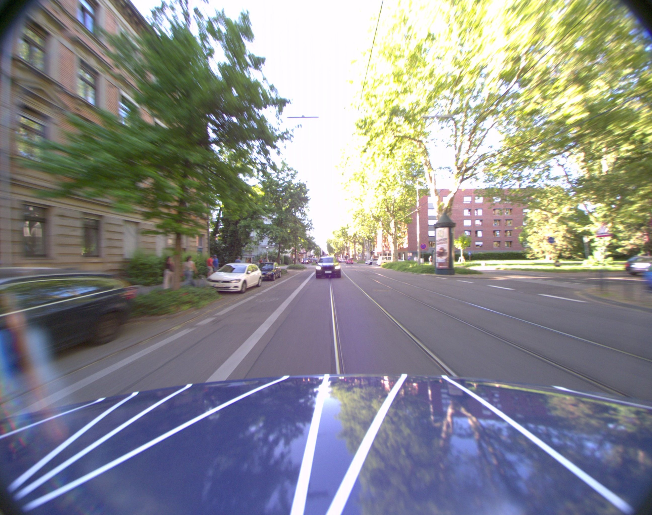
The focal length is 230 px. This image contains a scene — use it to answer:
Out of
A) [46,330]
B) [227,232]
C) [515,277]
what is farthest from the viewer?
[227,232]

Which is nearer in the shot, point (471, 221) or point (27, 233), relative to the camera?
point (27, 233)

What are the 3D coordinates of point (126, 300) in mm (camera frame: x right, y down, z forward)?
(-4493, 909, 5118)

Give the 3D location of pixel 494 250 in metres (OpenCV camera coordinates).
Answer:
(46.61, -2.68, 63.88)

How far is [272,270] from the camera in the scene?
17.7 meters

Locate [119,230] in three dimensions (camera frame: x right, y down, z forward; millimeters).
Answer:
(-10741, -1497, 11816)

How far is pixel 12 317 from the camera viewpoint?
3.24 meters

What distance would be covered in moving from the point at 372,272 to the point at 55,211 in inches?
917

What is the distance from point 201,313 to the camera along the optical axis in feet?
25.3

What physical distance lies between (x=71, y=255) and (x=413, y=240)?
64554mm

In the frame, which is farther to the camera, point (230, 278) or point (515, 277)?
point (515, 277)

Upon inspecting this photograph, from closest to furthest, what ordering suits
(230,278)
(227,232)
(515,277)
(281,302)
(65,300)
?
(65,300) < (281,302) < (230,278) < (515,277) < (227,232)

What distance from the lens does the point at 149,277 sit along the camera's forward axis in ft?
39.6

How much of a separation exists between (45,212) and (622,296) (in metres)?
22.8

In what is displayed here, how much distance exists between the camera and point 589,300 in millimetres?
8644

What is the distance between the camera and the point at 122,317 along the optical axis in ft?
16.2

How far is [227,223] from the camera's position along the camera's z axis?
81.9 feet

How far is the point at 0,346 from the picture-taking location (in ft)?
9.88

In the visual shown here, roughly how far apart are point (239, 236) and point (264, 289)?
13575 mm

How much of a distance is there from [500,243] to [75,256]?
8053 centimetres

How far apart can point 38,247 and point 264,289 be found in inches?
372

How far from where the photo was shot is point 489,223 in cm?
6370

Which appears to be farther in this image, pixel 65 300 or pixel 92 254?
pixel 92 254
